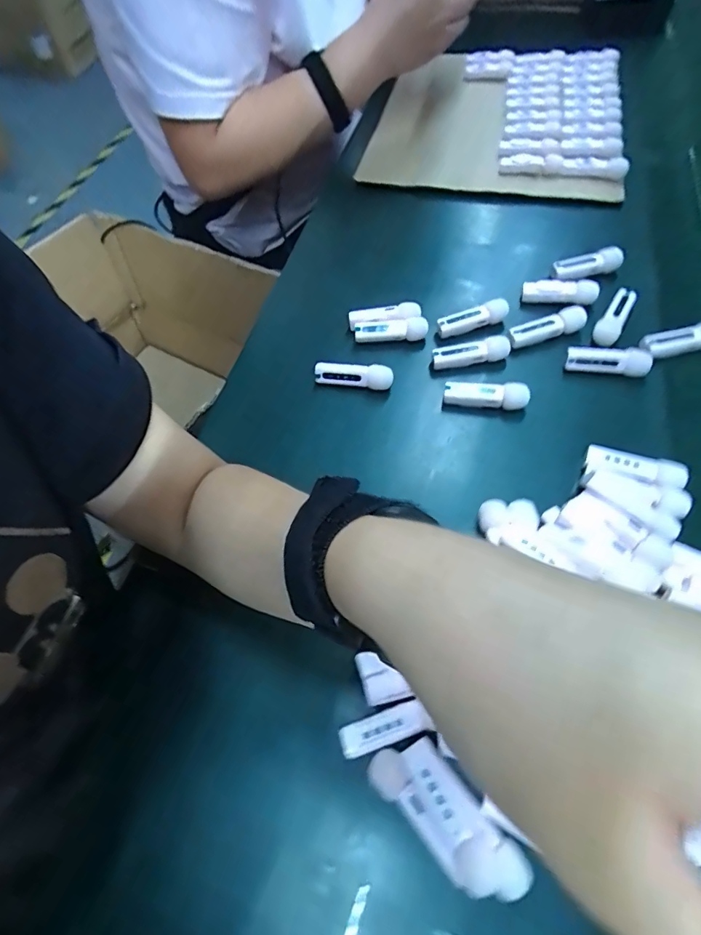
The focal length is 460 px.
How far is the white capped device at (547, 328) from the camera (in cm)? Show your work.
Endpoints: (510, 342), (587, 314)
True size ~ 7.1 cm
Size in pixels = sqrt((587 - 510)**2 + (342 - 314)**2) = 82 px
Depth = focal length * true size / size in pixels = 460 * 7.1 / 82 = 39.8 cm
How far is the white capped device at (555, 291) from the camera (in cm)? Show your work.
Endpoints: (521, 290), (599, 294)
True size ~ 7.0 cm
Size in pixels = sqrt((599 - 521)**2 + (294 - 290)**2) = 78 px
Depth = focal length * true size / size in pixels = 460 * 7.0 / 78 = 41.3 cm
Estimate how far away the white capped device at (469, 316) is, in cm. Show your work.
Endpoints: (436, 331), (509, 307)
True size ~ 6.7 cm
Size in pixels = sqrt((509 - 436)**2 + (331 - 307)**2) = 77 px
Depth = focal length * true size / size in pixels = 460 * 6.7 / 77 = 40.0 cm
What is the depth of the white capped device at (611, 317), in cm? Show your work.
Endpoints: (633, 290), (597, 346)
True size ~ 5.8 cm
Size in pixels = sqrt((633 - 597)**2 + (346 - 290)**2) = 67 px
Depth = focal length * true size / size in pixels = 460 * 5.8 / 67 = 39.8 cm
